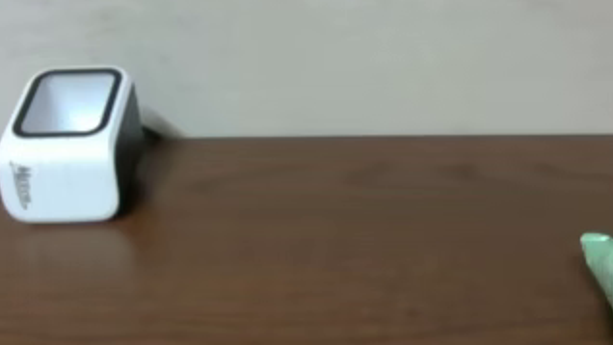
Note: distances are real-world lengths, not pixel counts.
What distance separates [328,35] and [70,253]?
0.945ft

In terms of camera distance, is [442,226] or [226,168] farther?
[226,168]

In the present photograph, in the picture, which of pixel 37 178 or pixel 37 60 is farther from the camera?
pixel 37 60

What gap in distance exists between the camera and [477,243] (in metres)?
0.45

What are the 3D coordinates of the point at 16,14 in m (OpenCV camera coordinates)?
(-0.254, -0.137, 0.586)

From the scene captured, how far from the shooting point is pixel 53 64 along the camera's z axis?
60.4cm

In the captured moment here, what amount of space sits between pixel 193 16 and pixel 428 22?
0.686 feet

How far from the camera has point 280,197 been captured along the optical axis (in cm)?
52.0

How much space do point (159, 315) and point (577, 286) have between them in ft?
0.89

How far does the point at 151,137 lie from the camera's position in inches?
24.99

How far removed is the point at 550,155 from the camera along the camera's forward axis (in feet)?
1.88

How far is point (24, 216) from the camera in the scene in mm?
482

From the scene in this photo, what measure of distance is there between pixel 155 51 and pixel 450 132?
288mm

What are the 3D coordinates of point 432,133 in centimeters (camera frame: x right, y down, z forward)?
(12.6, -3.7, 61.8)

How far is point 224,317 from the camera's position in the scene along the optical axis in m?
0.39

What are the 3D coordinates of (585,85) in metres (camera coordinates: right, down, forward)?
(0.269, -0.083, 0.592)

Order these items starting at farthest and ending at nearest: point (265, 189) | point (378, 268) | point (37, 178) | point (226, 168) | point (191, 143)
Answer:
point (191, 143)
point (226, 168)
point (265, 189)
point (37, 178)
point (378, 268)

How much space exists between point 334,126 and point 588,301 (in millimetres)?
310

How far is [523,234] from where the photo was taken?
1.485ft

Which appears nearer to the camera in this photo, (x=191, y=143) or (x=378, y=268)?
(x=378, y=268)

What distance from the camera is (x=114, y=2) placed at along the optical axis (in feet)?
1.89

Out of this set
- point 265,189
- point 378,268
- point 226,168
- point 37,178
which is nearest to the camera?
point 378,268

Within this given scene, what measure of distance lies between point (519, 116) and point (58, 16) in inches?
17.13
